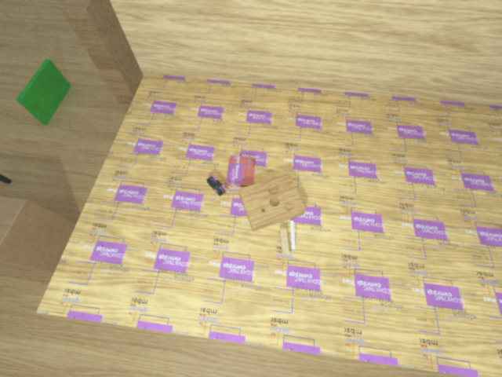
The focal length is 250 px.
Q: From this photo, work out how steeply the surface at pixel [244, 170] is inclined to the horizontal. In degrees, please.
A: 0
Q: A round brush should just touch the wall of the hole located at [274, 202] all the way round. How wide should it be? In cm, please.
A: 3.4
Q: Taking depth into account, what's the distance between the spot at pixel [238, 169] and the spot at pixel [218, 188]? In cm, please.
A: 11.9
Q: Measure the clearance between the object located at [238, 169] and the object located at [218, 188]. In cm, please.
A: 2.1
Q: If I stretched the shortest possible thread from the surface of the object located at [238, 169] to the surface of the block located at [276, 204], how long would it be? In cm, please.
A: 1.4
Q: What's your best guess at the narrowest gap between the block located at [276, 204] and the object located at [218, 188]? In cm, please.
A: 4.7
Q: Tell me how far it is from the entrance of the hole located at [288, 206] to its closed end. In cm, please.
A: 0.7
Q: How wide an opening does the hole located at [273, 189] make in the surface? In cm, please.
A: 3.6
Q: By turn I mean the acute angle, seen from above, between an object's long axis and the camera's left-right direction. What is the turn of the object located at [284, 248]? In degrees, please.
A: 86
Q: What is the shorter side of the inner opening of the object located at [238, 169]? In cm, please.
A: 9.0
